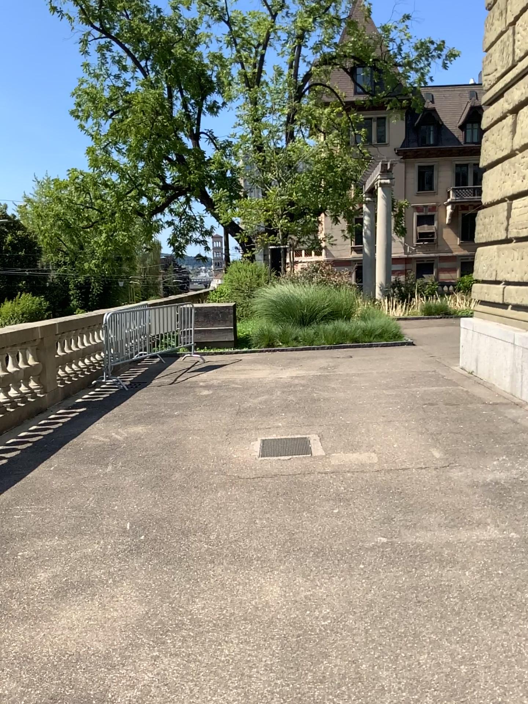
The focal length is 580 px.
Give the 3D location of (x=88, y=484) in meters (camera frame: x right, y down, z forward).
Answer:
(-1.34, 1.07, 4.47)

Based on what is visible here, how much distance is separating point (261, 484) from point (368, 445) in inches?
44.4

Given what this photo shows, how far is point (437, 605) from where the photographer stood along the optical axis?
8.55 feet

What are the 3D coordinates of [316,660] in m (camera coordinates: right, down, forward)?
(0.21, 1.23, 2.27)

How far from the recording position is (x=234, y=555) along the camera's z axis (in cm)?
321

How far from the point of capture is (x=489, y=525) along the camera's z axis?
131 inches

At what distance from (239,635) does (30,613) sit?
3.38 ft

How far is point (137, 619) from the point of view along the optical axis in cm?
265

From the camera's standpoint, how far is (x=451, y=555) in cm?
304

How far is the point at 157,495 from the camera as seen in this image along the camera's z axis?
423cm

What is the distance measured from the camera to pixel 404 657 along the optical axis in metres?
2.26

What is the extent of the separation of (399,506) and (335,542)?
63 cm

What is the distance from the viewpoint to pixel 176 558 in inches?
126

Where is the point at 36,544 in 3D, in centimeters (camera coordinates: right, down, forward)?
(-133, 118, 342)

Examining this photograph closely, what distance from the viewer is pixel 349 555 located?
312 centimetres
